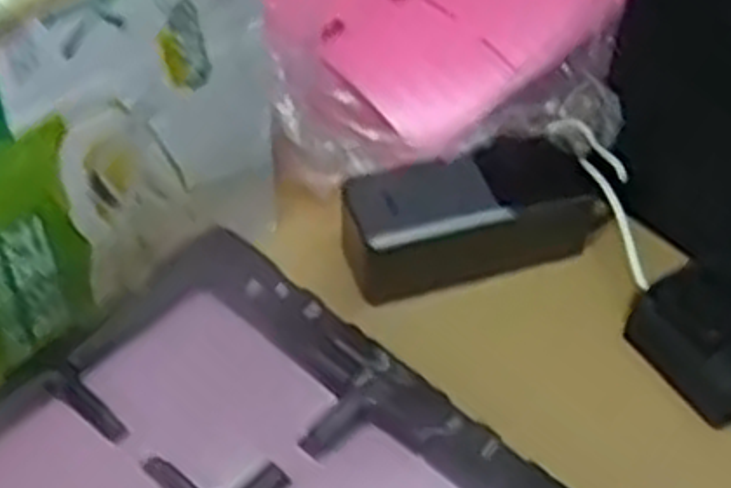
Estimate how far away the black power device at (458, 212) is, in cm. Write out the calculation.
Endpoints: (343, 251), (595, 184)
Real span ≈ 14.2 cm
Apparent span = √((595 - 343)² + (251 - 184)²) = 261 px
Focal length ≈ 1180 px
Distance = focal length · real span / apparent span = 1180 · 14.2 / 261 = 64.2 cm
